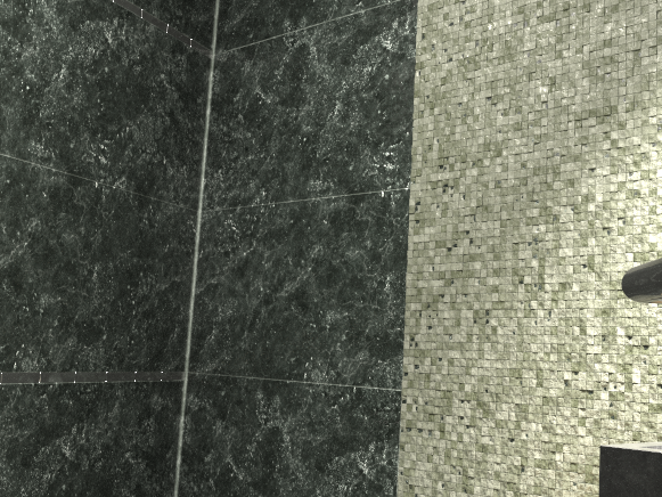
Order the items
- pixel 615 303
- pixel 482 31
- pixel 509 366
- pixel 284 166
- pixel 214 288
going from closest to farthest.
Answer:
pixel 615 303 < pixel 509 366 < pixel 482 31 < pixel 284 166 < pixel 214 288

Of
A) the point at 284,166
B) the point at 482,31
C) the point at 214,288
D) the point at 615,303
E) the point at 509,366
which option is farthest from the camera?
the point at 214,288

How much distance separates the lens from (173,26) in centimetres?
335

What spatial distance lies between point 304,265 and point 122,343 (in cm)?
61

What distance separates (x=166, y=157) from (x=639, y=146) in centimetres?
168

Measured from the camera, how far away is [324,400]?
2.92 meters

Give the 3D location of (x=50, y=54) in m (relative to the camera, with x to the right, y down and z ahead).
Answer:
(-0.76, -0.53, 2.79)

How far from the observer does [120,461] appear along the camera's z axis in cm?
314

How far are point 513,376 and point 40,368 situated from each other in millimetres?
1277

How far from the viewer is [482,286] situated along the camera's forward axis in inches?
98.3

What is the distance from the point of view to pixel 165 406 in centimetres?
336

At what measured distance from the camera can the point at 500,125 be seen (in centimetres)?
251

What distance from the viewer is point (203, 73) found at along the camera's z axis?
3.53 m

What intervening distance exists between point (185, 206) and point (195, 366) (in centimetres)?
54

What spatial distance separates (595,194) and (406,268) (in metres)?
0.64

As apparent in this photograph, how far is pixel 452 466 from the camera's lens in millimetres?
2515

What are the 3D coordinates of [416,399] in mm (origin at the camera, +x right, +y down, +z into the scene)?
(227, 396, 2635)

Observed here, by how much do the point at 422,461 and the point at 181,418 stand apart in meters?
1.13

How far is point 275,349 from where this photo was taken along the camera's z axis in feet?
10.2

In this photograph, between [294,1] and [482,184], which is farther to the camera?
[294,1]

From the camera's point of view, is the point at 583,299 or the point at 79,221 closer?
the point at 583,299

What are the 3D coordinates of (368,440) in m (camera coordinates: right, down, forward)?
(0.11, 0.52, 2.76)

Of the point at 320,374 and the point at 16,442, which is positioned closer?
the point at 16,442
